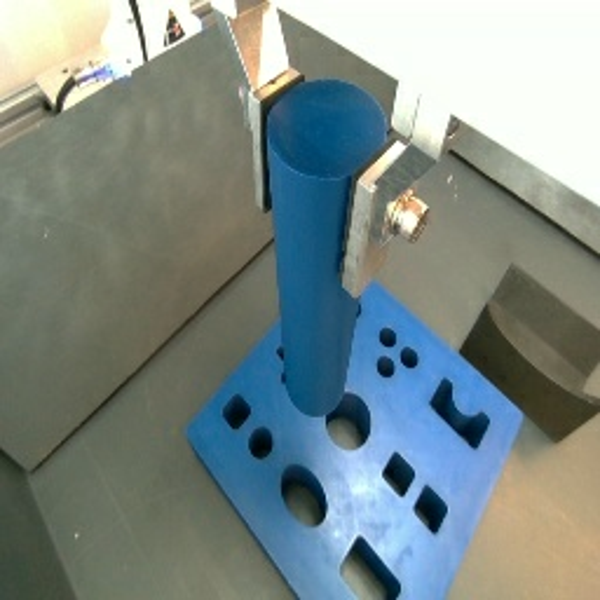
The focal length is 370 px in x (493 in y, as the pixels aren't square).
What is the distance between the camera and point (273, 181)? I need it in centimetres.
12.8 cm.
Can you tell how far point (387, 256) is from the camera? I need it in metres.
0.497 m.
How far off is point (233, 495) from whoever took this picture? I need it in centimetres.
31.3 cm.
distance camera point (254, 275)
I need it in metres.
0.483 m.
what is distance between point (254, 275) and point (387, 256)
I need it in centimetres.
18.1 cm.
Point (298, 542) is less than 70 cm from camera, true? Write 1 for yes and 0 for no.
1
